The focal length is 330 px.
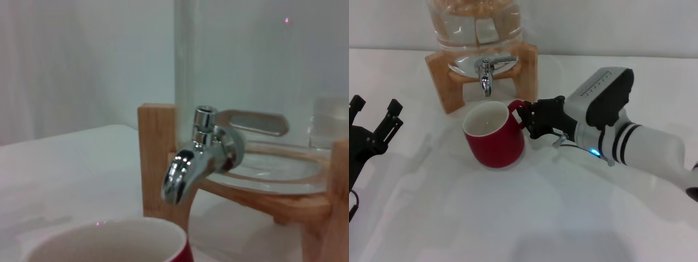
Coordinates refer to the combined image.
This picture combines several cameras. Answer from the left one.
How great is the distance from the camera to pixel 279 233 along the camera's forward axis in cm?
36.5

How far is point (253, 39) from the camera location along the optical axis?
0.204 metres

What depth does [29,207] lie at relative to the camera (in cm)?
40.9

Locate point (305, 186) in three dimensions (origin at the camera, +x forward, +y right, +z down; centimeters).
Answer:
(23.0, 8.8, 3.7)

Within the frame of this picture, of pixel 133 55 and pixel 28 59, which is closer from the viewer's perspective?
pixel 133 55

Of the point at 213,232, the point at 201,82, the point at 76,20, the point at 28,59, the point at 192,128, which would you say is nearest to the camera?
the point at 192,128

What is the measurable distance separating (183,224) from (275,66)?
0.607 ft

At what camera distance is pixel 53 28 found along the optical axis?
2.721ft

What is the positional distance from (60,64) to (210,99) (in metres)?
0.726

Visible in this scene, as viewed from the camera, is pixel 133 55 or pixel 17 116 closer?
pixel 133 55

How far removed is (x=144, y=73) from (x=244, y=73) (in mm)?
450

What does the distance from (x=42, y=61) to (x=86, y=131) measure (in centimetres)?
30.4

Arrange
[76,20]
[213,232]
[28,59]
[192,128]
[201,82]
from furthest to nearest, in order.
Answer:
[28,59]
[76,20]
[213,232]
[201,82]
[192,128]

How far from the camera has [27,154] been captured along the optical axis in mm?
578

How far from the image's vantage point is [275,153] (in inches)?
11.15

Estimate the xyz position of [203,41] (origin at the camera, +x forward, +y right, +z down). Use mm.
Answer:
(225, 17, -62)

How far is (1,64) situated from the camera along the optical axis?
2.917 ft

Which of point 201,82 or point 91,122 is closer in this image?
point 201,82

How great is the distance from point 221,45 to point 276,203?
111 mm

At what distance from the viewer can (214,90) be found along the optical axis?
22.7cm

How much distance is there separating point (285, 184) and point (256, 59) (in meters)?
0.090

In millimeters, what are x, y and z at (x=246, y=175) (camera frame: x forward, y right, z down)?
(247, 51, 32)

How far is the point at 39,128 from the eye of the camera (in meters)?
0.966
